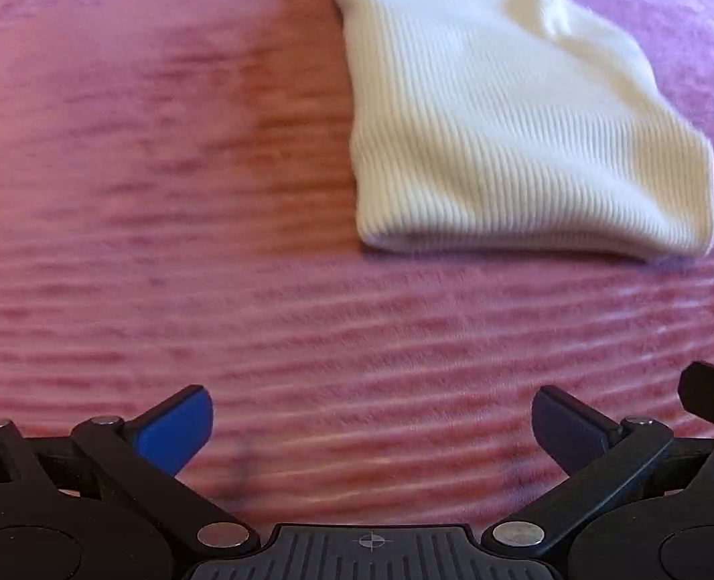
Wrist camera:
Q1. Let me know the depth of the spot at [41, 43]. Report lengths in centimeters.
A1. I'd say 30.2 centimeters.

Q2. Depth estimate for the spot at [252, 342], please. Report lengths in centimeters.
A2. I'd estimate 20.3 centimeters.

Q3. Estimate, in the real 3D scene, the distance from the spot at [537, 88] to the spot at [690, 382]. Report lengths in centimeters.
A3. Just about 16.4 centimeters.

Q4. Range to the spot at [564, 11]? Report lengths in centimeters.
A4. Approximately 29.7 centimeters.

Q5. Check whether the distance from the camera to the spot at [369, 466] exceeds 9 centimeters.
A5. Yes.

Q6. Estimate how far from the lens the spot at [690, 382] is. Report lengths in centimeters.
A6. Roughly 13.6 centimeters from the viewpoint.

